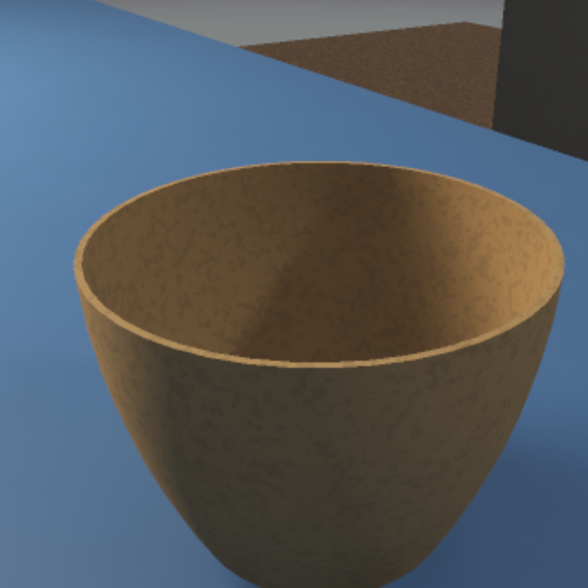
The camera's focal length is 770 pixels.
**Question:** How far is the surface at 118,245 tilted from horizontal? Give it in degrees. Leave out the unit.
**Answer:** 87

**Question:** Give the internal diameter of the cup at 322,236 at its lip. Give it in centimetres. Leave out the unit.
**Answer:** 8.9

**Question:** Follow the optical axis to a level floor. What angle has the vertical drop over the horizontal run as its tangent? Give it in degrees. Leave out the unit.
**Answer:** 28

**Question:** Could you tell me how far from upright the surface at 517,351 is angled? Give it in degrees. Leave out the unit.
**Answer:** 3

